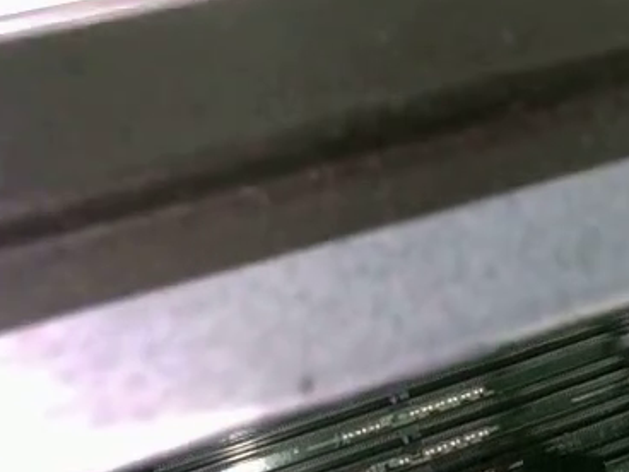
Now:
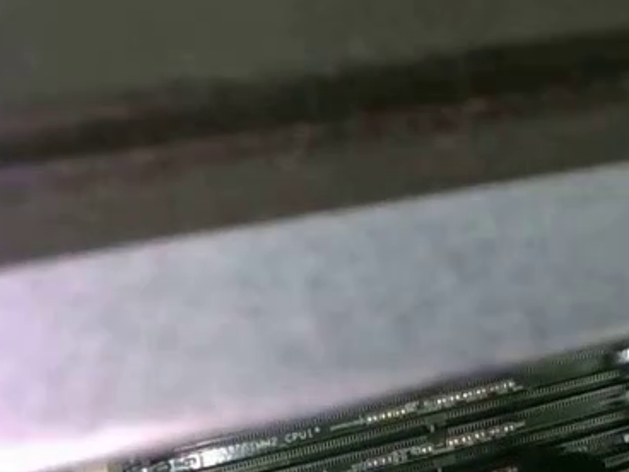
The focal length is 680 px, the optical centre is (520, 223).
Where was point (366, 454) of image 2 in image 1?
[345, 470]
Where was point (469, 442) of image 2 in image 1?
[445, 450]
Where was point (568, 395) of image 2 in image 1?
[539, 396]
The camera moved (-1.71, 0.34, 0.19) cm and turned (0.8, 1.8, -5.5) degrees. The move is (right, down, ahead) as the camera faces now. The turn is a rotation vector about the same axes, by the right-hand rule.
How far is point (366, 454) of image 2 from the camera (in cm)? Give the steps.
Match in image 1: (345, 470)
Lens distortion: small
With the camera's turn undone = (345, 470) rotated by (-0.8, -1.8, 5.5) degrees = (297, 464)
Parallax in x = 297 − 366 = -69 px
Pixels from centre = 297 − 520 = -223 px
Depth = (focal length × move right − pixels from centre × move ahead) ÷ parallax = (680 × (-1.71) − (-223) × 0.19) ÷ (-69) = (-1162.8 − (-42.37)) ÷ (-69) = -1120.43 ÷ (-69) = 16.2 cm
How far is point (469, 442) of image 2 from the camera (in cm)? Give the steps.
Match in image 1: (445, 450)
Lens distortion: small
With the camera's turn undone = (445, 450) rotated by (-0.8, -1.8, 5.5) degrees = (401, 452)
Parallax in x = 401 − 469 = -68 px
Pixels from centre = 401 − 520 = -119 px
Depth = (focal length × move right − pixels from centre × move ahead) ÷ parallax = (680 × (-1.71) − (-119) × 0.19) ÷ (-68) = (-1162.8 − (-22.61)) ÷ (-68) = -1140.19 ÷ (-68) = 16.8 cm
